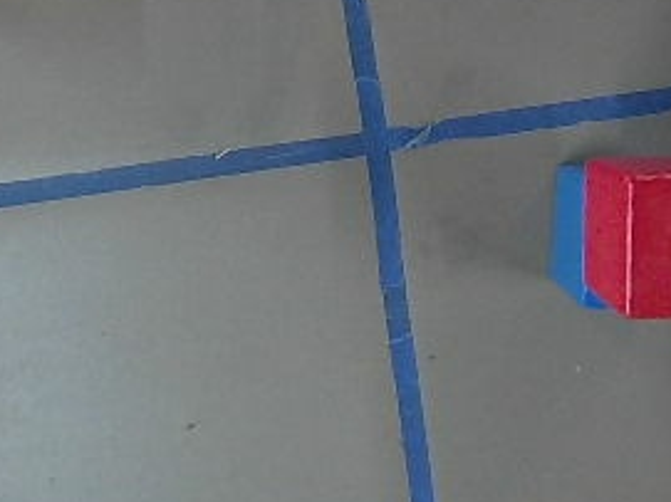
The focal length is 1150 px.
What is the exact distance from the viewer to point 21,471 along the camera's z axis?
0.49 m

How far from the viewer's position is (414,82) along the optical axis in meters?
0.47

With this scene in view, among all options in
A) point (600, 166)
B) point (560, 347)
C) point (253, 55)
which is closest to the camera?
point (600, 166)

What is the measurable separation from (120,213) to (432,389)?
5.92 inches

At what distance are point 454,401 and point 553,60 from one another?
0.15 metres

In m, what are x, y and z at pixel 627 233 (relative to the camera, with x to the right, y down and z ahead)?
(0.097, -0.006, 0.393)

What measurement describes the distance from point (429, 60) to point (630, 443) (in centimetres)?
18.4

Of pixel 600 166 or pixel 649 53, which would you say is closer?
pixel 600 166

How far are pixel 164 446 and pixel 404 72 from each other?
0.19 meters

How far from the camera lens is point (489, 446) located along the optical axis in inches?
19.72

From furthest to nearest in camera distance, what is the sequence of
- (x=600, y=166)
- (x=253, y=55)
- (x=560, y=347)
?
1. (x=560, y=347)
2. (x=253, y=55)
3. (x=600, y=166)

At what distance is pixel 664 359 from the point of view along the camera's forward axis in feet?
1.63

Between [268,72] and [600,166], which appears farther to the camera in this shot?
[268,72]

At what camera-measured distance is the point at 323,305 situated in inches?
19.11

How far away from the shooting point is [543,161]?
0.48 m

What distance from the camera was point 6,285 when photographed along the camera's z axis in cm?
47.7

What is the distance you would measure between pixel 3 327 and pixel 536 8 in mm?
257

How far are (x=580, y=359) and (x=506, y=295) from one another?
4.2 centimetres

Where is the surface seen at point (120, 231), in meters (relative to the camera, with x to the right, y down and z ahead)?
(-0.090, -0.008, 0.475)

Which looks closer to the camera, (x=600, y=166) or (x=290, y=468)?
(x=600, y=166)

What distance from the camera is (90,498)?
49.7cm

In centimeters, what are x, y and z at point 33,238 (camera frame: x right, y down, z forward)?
(-12.6, -0.5, 47.4)

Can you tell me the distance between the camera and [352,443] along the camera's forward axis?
498mm
